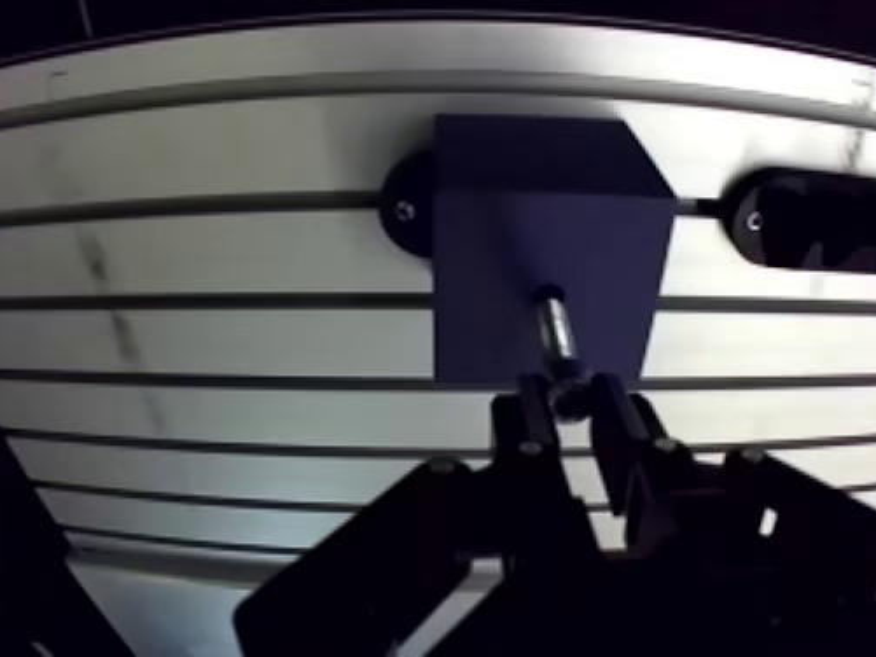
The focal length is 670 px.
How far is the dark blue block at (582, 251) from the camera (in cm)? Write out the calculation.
Actual span ~ 7.4 cm
Edges: (430, 248), (666, 253)
Span in pixels = sqrt((666 - 430)**2 + (253 - 248)**2) = 236 px
Distance = focal length * actual span / span in pixels = 670 * 7.4 / 236 = 21.0 cm
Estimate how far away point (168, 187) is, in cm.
26.4
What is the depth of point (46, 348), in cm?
32.0
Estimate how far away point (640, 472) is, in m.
0.131
